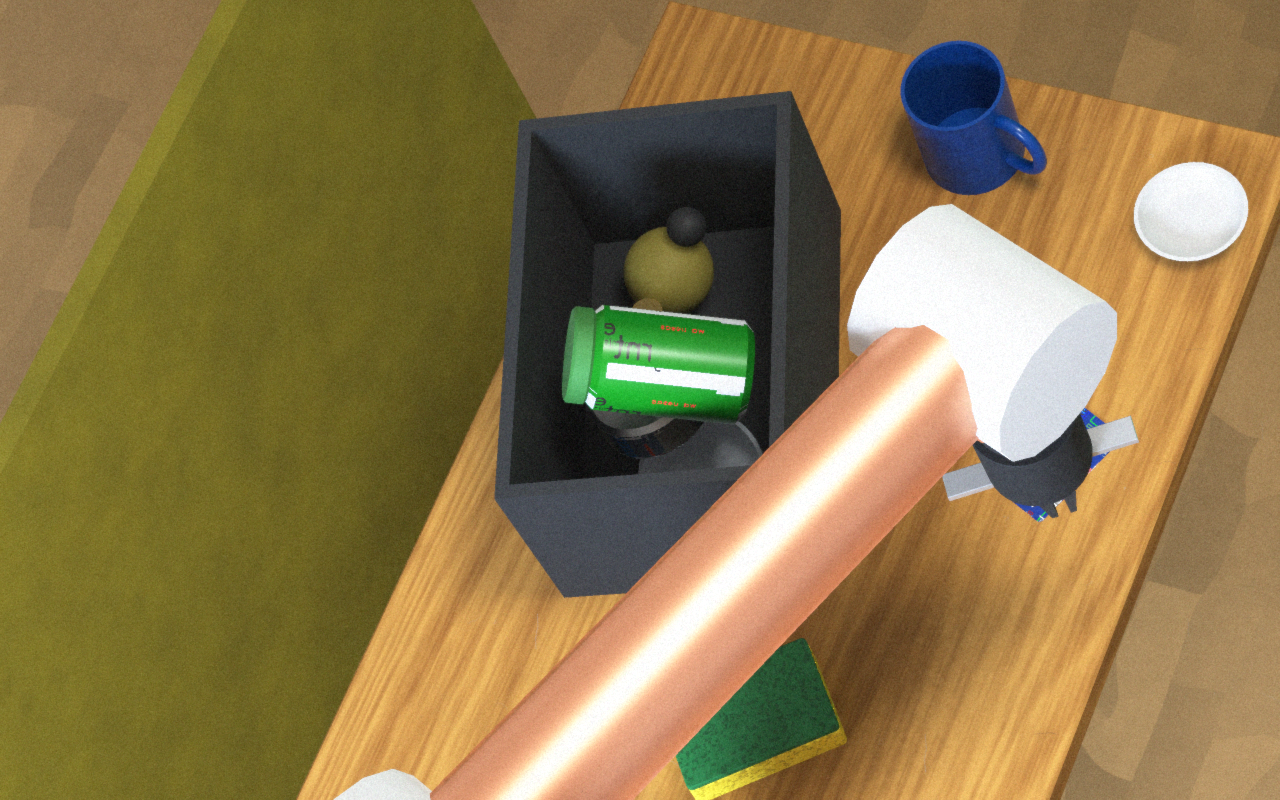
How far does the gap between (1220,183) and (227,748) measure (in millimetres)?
936

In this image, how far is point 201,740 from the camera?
2.65 metres

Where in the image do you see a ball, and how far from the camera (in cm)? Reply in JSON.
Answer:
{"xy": [686, 227], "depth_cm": 237.3}

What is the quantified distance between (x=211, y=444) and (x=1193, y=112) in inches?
51.48

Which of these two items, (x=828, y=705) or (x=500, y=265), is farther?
(x=500, y=265)

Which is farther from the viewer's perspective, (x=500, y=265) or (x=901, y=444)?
(x=500, y=265)

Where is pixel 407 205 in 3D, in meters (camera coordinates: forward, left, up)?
(2.736, 0.194, 0.162)

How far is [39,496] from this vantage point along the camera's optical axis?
2350 millimetres

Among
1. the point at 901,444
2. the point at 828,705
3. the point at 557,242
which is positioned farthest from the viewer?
the point at 557,242

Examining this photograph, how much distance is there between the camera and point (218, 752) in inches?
105.48

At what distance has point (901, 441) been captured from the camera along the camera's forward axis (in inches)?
71.94

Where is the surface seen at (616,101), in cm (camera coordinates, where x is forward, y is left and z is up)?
(362.1, 2.6, 33.0)

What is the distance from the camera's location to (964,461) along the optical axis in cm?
232.8

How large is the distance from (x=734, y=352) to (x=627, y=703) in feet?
1.68

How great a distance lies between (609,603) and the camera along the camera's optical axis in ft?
7.71

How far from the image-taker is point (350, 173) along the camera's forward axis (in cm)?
263.6

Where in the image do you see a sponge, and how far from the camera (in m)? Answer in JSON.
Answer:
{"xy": [764, 726], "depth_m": 2.241}

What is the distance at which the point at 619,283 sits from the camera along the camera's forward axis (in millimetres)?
2467

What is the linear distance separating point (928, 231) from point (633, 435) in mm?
469
